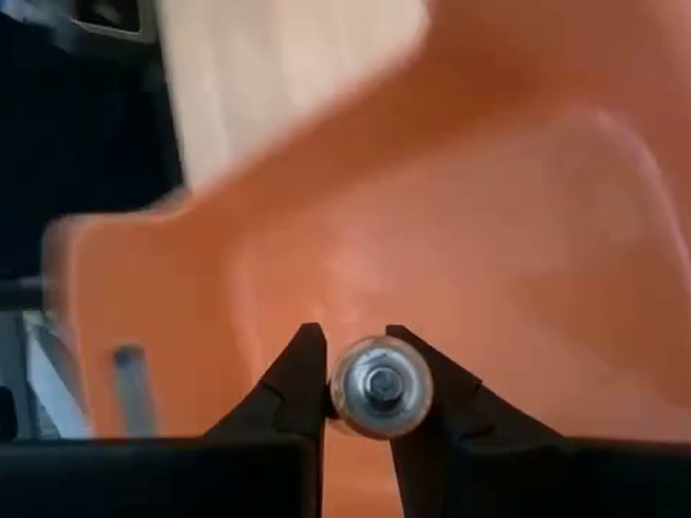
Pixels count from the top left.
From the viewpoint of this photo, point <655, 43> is 4.5in away.
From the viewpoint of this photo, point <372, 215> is 7.0in away.
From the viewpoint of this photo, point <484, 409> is 2.6in away.
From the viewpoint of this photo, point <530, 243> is 5.5in away.
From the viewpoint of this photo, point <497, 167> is 5.7in away.
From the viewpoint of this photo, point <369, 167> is 6.8in away.
